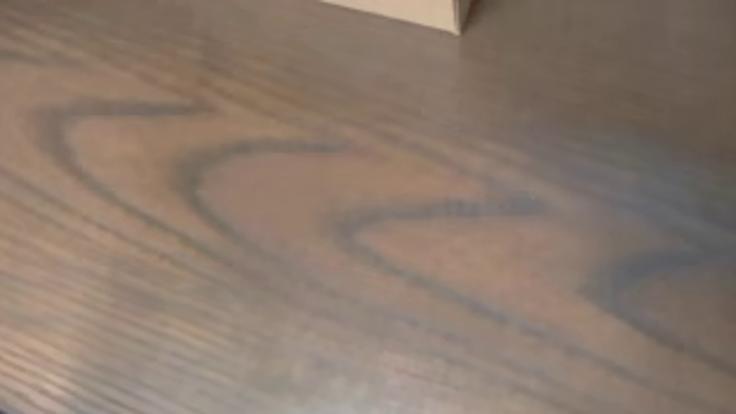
**Question:** Estimate how far the spot at pixel (x=224, y=262) lies from the spot at pixel (x=130, y=22) in the physical scene. [cm] Tell me briefly.
**Answer:** Estimated: 16.9 centimetres.

**Question:** How much distance separates the camera from the spot at pixel (x=130, y=22)? [cm] Answer in a sentence.
**Answer:** The camera is 47.4 centimetres from the spot at pixel (x=130, y=22).

**Question:** Report the point-to-point distance between the spot at pixel (x=586, y=321) and the spot at pixel (x=410, y=337). [cm] Tell me briefly.
**Answer:** 8.9 centimetres

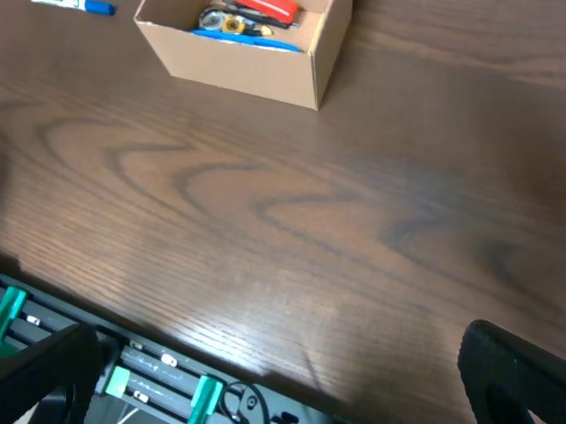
**Question:** Estimate how far the spot at pixel (x=126, y=299) lies from the spot at pixel (x=54, y=38) in the physical scene. [cm] Tell me briefly.
**Answer:** Estimated: 38.1 centimetres.

**Question:** How much distance separates the camera from the spot at pixel (x=435, y=323)? [cm] Answer in a sentence.
**Answer:** The camera is 35.9 centimetres from the spot at pixel (x=435, y=323).

**Question:** Report the point-to-point distance between the spot at pixel (x=434, y=119) and the spot at pixel (x=110, y=28). [cm] Tell me briefly.
**Answer:** 43.2 centimetres

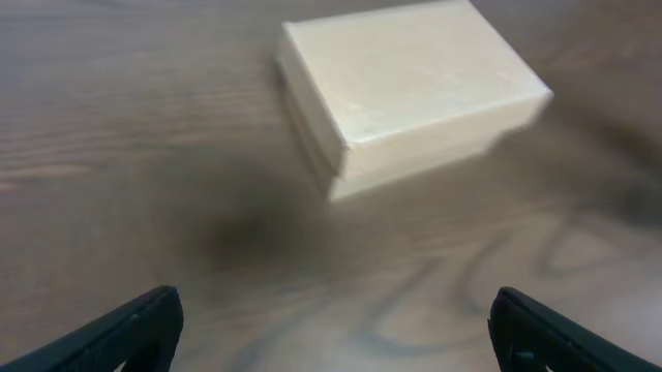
**Question:** Estimate how far the spot at pixel (x=589, y=203) lies from the spot at pixel (x=5, y=205) in the physical scene. [cm] Tell me briefly.
**Answer:** Estimated: 56.9 centimetres.

**Question:** How much distance separates the camera from the spot at pixel (x=61, y=126)? [cm] Answer in a sentence.
**Answer:** The camera is 32.3 centimetres from the spot at pixel (x=61, y=126).

**Question:** Report the point-to-point distance between the spot at pixel (x=61, y=126) and the spot at pixel (x=309, y=174). [cm] Tell me briefly.
**Answer:** 24.6 centimetres

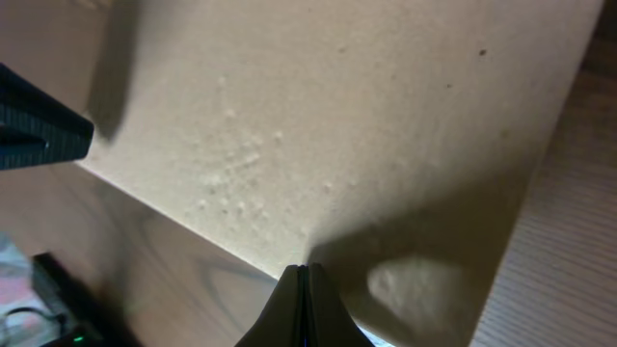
**Question:** Estimate how far the spot at pixel (x=559, y=322) lies from the spot at pixel (x=489, y=145) in the physical scene. [cm] Tell me briefly.
**Answer:** Estimated: 14.0 centimetres.

**Question:** How much distance separates the camera from the spot at pixel (x=21, y=282)? [cm] Answer in a sentence.
**Answer:** The camera is 51.7 centimetres from the spot at pixel (x=21, y=282).

**Question:** Report the point-to-point distance between the spot at pixel (x=21, y=282) and the spot at pixel (x=213, y=113). [cm] Tell me briefly.
**Answer:** 61.9 centimetres

